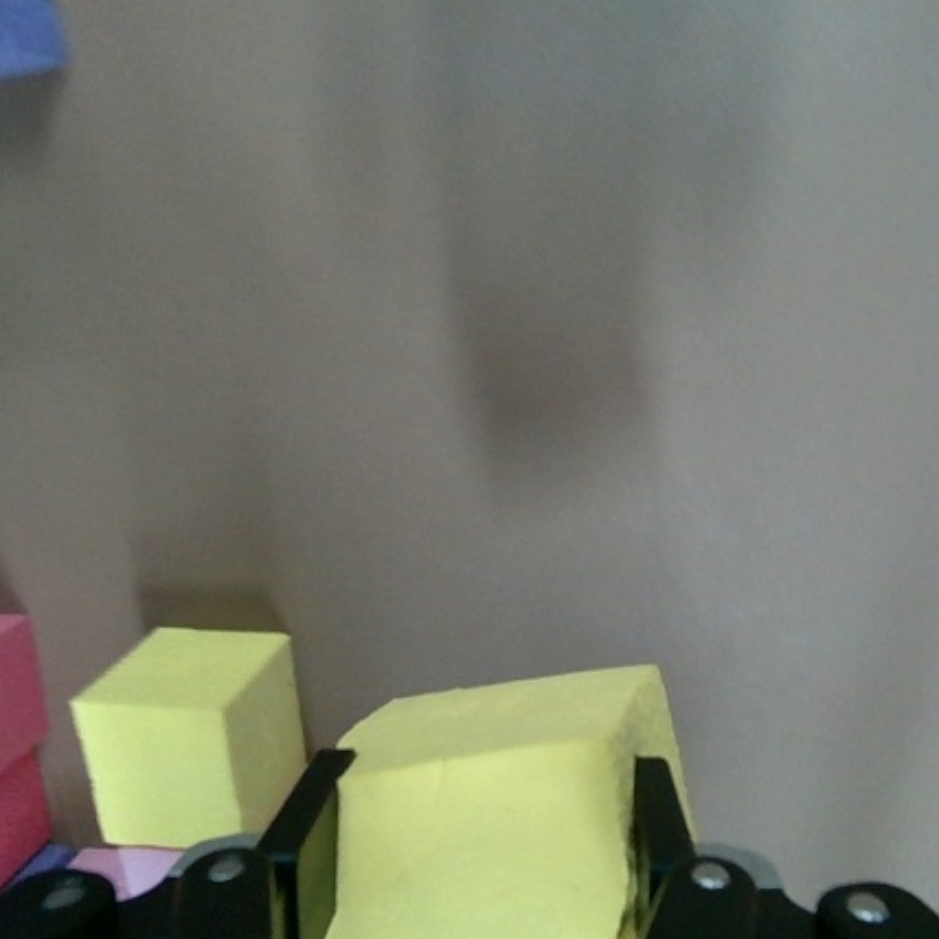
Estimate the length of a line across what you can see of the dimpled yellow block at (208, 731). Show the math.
Actual size ≈ 8.1 cm
Edges: (85, 752), (299, 717)
Apparent size = sqrt((299 - 85)^2 + (752 - 717)^2) = 217 px
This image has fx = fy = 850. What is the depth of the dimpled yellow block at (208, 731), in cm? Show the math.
Distance from the camera = focal length * actual size / apparent size = 850 * 8.1 / 217 = 31.7 cm
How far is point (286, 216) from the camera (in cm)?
30.6
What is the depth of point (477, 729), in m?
0.150
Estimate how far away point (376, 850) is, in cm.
13.4
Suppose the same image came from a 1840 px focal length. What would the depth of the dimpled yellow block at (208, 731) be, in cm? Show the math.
Distance from the camera = focal length * actual size / apparent size = 1840 * 8.1 / 217 = 68.7 cm
